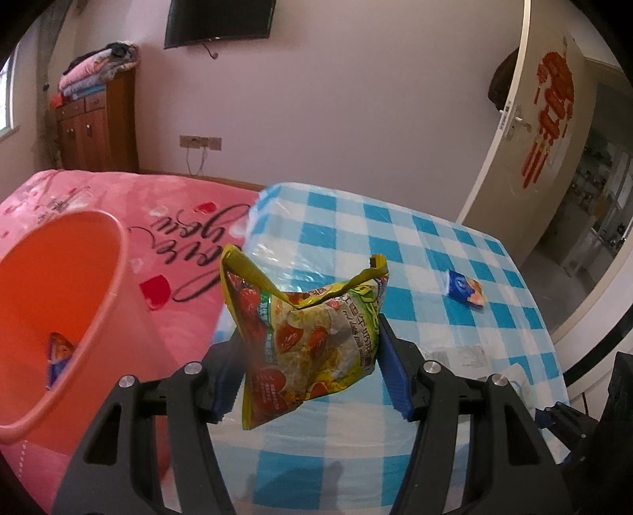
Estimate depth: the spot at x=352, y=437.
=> It's 178 mm away.
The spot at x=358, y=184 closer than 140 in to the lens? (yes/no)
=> yes
